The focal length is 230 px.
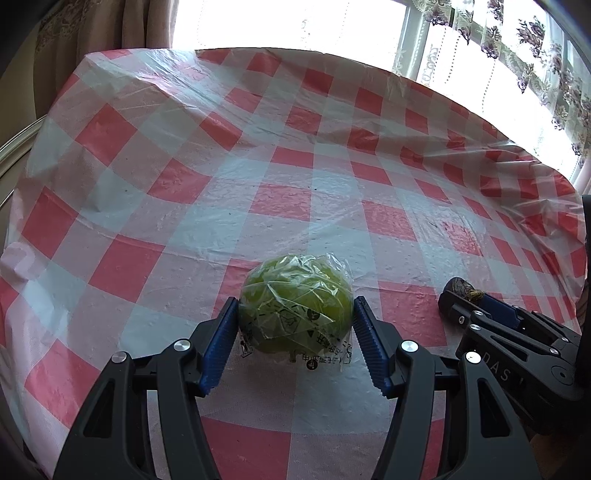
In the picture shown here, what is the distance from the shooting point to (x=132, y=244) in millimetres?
158

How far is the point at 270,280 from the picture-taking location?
99 millimetres

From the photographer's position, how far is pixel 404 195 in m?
0.282

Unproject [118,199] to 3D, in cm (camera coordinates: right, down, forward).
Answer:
(-18.1, -4.6, 17.5)

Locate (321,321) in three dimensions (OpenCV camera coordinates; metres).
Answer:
(0.010, 0.031, 0.090)

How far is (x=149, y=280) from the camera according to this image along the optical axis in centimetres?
14.0

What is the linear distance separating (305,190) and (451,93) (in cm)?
56.9

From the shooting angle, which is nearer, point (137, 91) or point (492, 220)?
point (137, 91)

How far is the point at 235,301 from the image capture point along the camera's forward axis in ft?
0.352

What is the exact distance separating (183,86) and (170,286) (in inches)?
11.17

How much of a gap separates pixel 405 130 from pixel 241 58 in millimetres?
369

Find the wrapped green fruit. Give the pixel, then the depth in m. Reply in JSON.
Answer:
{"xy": [294, 307], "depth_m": 0.090}

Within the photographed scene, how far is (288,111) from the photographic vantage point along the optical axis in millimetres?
354

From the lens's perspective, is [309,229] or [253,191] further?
[253,191]

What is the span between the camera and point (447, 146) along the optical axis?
39.1 cm

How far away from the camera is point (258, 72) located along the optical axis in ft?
1.125

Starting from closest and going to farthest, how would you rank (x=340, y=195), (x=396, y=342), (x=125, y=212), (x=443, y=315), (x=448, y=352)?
(x=396, y=342) < (x=448, y=352) < (x=443, y=315) < (x=125, y=212) < (x=340, y=195)

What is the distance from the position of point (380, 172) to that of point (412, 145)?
16.2 centimetres

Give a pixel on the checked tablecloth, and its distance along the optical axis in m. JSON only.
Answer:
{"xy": [229, 192], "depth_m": 0.226}
